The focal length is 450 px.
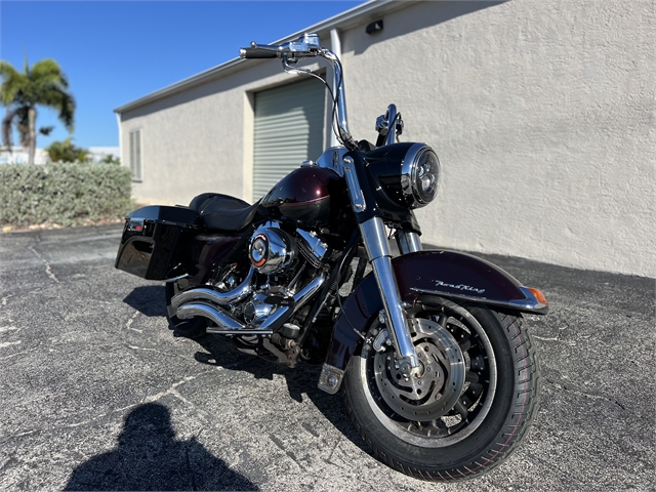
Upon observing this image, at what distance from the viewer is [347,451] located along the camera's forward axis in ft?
7.09

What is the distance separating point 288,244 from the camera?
92.8 inches

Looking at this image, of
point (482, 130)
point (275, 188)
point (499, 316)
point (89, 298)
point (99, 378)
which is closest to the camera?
point (499, 316)

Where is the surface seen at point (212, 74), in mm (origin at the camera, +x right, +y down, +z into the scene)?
(-3098, -4612, 12000)

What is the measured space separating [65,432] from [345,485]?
147 cm

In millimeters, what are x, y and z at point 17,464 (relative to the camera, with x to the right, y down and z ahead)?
(-1402, 989, 2020)

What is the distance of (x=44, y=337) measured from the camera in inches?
140

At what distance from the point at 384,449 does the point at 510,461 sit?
2.05 feet

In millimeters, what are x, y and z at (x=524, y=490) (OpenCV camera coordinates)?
(835, 1040, 1899)

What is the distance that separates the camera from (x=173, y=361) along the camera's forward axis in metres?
3.17

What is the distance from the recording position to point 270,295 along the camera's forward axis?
2373 mm

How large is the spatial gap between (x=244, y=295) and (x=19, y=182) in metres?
9.20

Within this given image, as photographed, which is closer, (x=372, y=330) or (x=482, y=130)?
(x=372, y=330)

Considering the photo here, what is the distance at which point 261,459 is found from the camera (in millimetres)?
2088

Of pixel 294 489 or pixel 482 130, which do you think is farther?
pixel 482 130

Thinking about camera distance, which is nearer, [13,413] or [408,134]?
[13,413]

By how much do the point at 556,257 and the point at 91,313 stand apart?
5556mm

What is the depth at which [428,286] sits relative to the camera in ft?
6.37

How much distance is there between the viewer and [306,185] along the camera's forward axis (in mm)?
2223

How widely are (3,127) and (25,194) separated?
19.7 meters

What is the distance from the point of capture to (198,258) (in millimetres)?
3109

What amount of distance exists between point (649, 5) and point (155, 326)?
6217 millimetres

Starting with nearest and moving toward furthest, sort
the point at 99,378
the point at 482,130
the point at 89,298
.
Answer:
the point at 99,378, the point at 89,298, the point at 482,130
